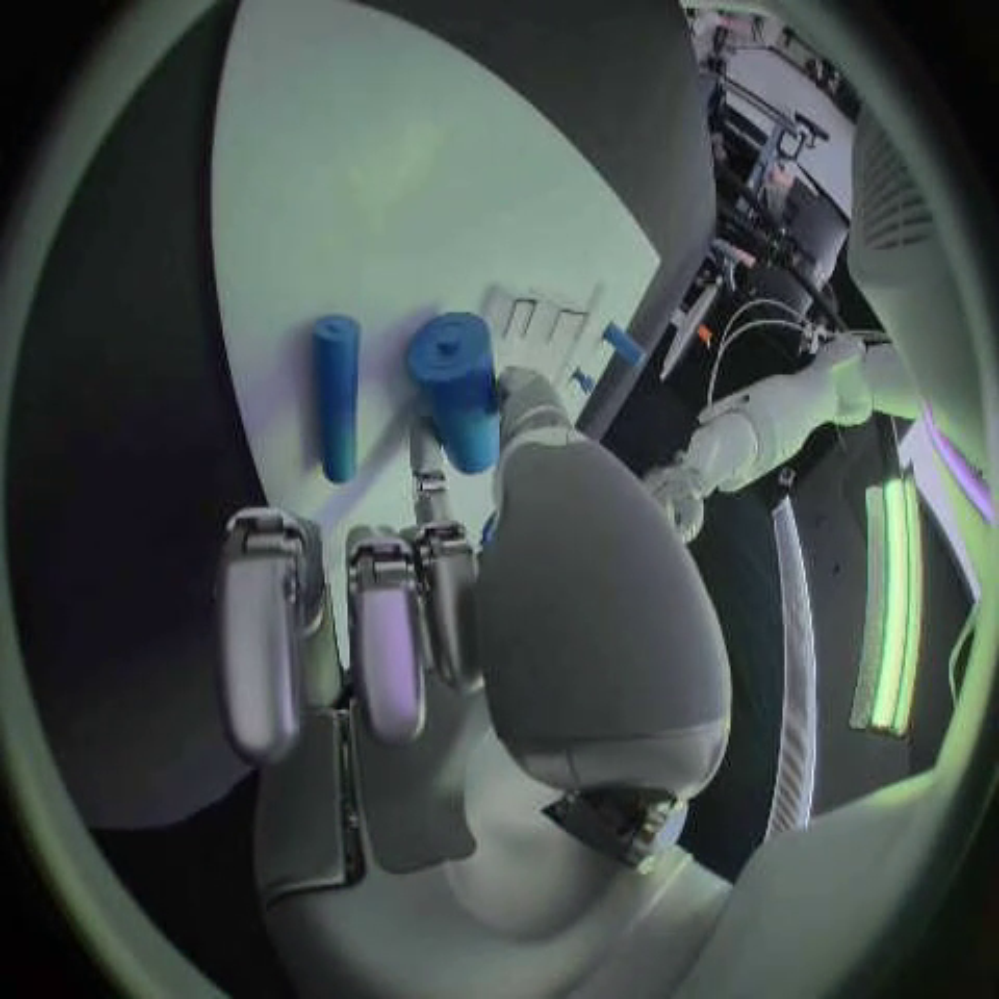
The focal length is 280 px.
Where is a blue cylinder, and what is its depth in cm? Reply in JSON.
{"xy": [334, 338], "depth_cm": 6.6}
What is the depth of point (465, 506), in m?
0.26
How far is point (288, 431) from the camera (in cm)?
8.4
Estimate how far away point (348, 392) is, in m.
0.08
